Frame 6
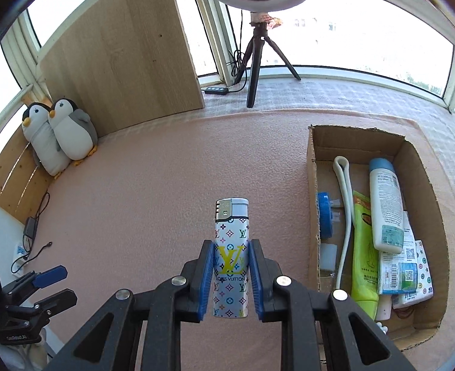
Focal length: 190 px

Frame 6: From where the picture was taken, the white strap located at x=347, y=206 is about 19.1 centimetres away.
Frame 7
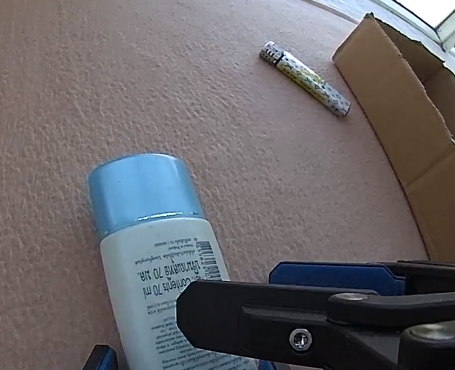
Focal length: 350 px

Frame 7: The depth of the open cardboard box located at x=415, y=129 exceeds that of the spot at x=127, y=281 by 14.1 centimetres.
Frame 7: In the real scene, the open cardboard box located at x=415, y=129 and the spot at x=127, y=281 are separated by 24.7 centimetres, point to point.
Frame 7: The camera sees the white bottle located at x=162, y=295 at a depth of 11.2 centimetres.
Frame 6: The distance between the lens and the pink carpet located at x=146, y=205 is 28.9 centimetres.
